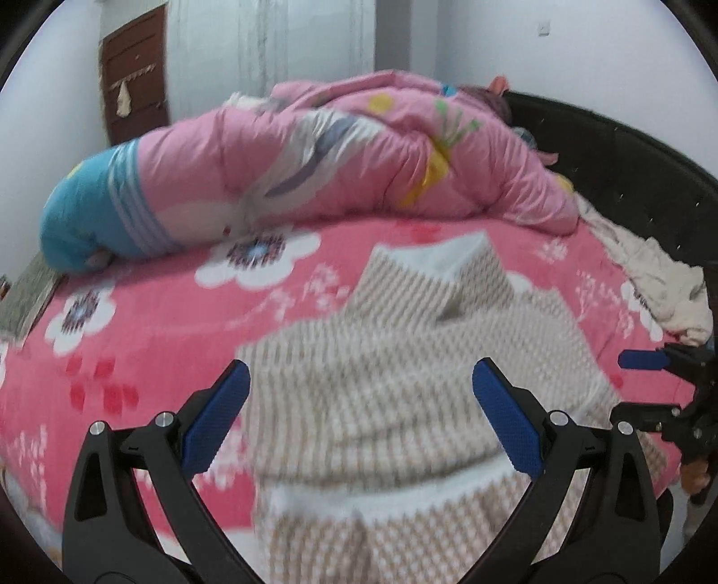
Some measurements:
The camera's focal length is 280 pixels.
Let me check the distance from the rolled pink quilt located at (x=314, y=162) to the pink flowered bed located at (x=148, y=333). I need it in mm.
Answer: 440
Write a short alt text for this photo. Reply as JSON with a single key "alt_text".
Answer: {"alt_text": "A beige and white checked garment lies on a pink floral bedsheet, with a bunched-up pink and blue quilt behind it and black gripper fingers with blue pads in front."}
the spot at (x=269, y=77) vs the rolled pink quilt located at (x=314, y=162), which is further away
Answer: spot at (x=269, y=77)
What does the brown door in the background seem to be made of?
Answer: wood
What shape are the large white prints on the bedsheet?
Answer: flower-shaped
